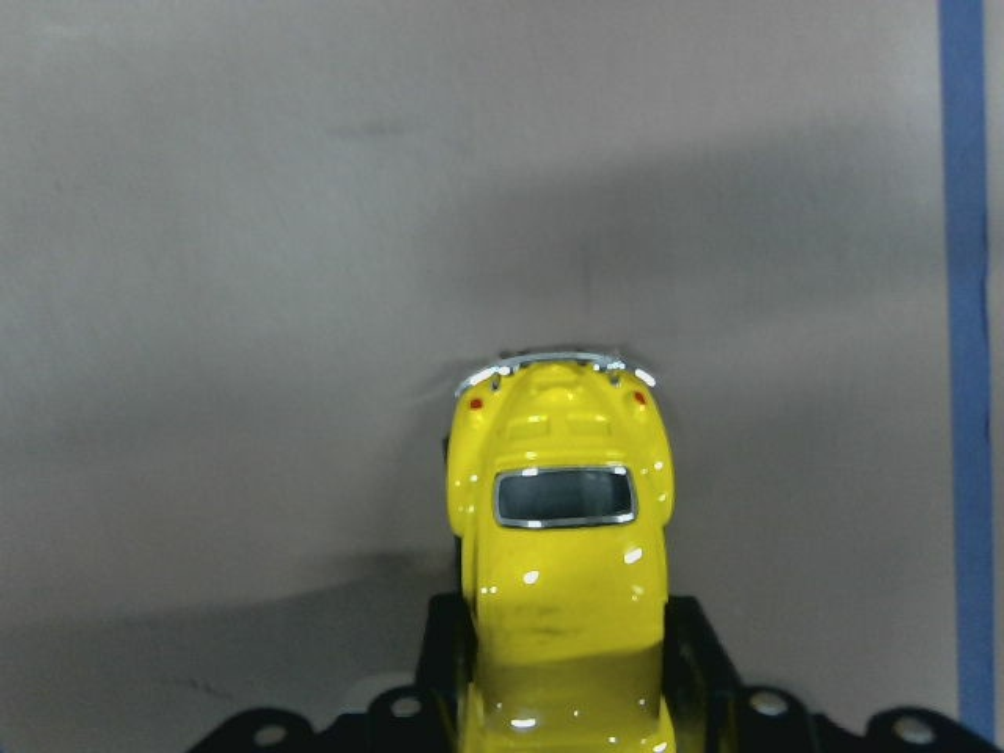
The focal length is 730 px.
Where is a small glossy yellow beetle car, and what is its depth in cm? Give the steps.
Location: (559, 461)
Endpoints: (461, 552), (664, 552)
Apparent span = 664 − 461 = 203 px
Physical span ≈ 4.0 cm
Distance from the camera = focal length × physical span / apparent span = 730 × 4.0 / 203 = 14.4 cm
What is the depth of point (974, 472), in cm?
17.6
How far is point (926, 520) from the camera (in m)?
0.18
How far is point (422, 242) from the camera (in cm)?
15.3
